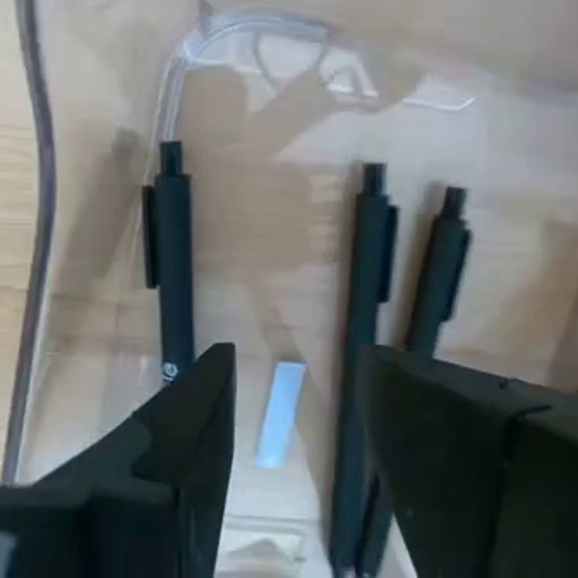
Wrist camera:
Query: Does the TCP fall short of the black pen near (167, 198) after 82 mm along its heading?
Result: No
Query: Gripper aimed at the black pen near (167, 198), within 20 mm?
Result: No
